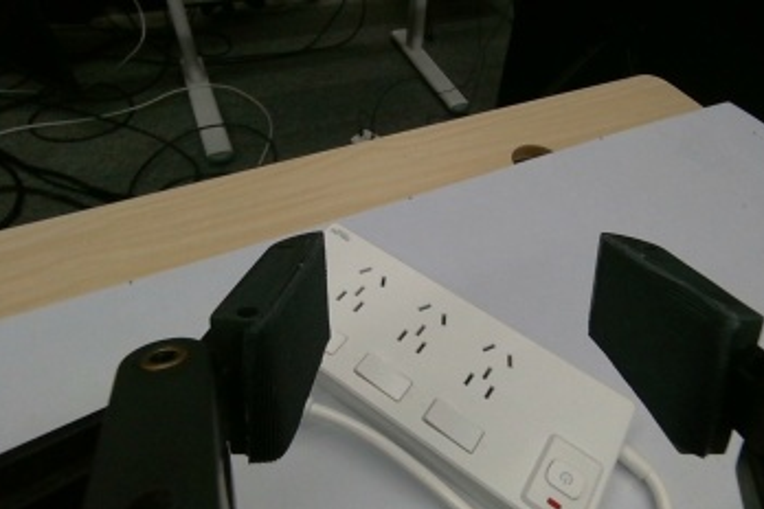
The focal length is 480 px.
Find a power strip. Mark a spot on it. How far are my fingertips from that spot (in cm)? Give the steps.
Where the fingertips would meet: at (468, 295), depth ≈ 11.4 cm
Power strip: at (501, 415), depth ≈ 24.3 cm
Forward = object depth - fingertip depth = 24.3 - 11.4 = 12.9 cm
Right of the fingertips ≈ 2.8 cm
Down from the fingertips ≈ 7.0 cm
Distance = sqrt(forward^2 + right^2 + down^2) = sqrt(12.9^2 + 2.8^2 + 7.0^2) = 14.9 cm
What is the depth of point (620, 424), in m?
0.246
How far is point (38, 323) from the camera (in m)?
0.275
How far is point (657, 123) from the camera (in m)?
0.464
